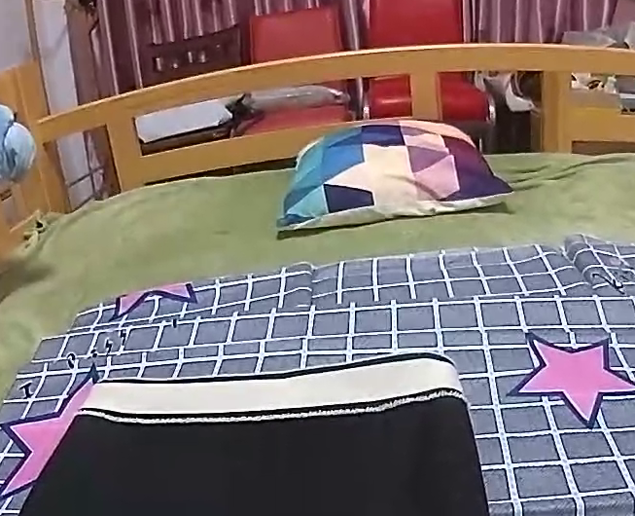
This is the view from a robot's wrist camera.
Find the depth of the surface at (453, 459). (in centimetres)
33.4

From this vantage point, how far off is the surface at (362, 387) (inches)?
16.1

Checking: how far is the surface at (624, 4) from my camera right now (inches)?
85.1

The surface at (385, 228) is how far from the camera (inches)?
36.2

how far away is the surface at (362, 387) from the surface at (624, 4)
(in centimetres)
245.8

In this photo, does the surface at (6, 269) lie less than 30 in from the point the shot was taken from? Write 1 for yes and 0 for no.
0

